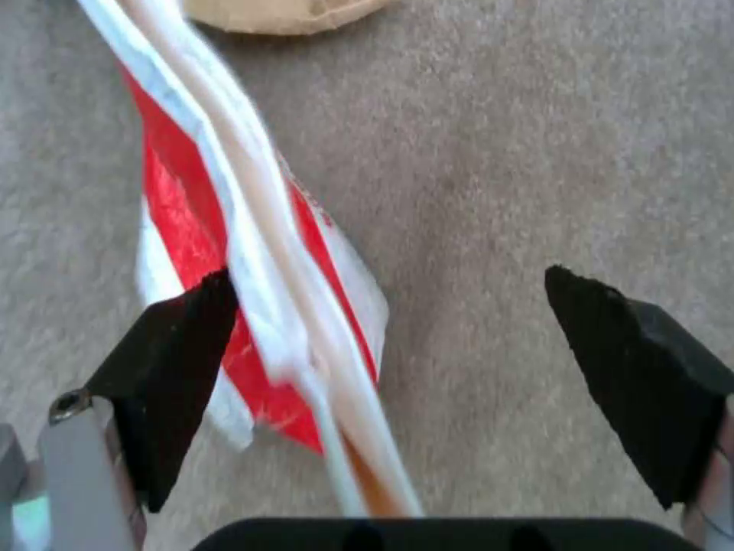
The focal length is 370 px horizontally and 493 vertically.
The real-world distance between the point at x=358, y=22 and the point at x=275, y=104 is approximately 5 centimeters.
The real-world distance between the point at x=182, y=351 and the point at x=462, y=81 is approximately 15 centimeters.
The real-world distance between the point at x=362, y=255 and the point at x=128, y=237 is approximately 10 centimeters.
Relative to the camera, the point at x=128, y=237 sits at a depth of 16 centimeters.
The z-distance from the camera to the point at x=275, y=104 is 17 centimeters.
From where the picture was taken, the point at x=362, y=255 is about 17 centimeters away.
